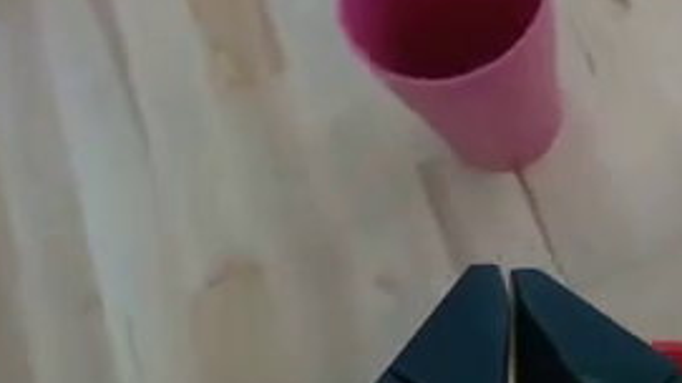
From the lens, pixel (x=537, y=291) is about 95mm away.
The distance between the lens and pixel (x=172, y=270) is 435mm.
Out of pixel (x=179, y=66) and pixel (x=403, y=326), the one further from the camera is pixel (x=179, y=66).
From the lens, pixel (x=580, y=197) is about 372mm away.
